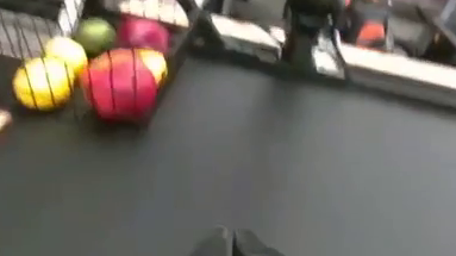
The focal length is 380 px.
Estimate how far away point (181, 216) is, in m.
0.388
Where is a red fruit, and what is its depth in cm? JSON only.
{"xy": [143, 33], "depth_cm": 56.0}
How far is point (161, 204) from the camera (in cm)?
39.7
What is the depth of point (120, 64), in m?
0.451
